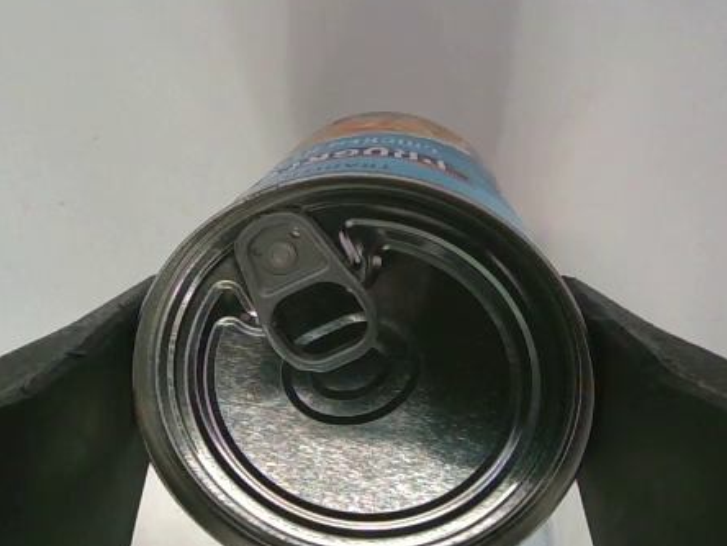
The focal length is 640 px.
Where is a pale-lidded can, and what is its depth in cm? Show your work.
Position in the image: (362, 379)
Endpoints: (189, 511), (537, 249)
Span in pixels = sqrt((537 - 189)^2 + (511 - 249)^2) = 436 px
Real span ≈ 8.2 cm
Depth = focal length * real span / span in pixels = 640 * 8.2 / 436 = 12.0 cm
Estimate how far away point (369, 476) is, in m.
0.12
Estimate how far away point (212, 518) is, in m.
0.12
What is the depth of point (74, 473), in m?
0.10
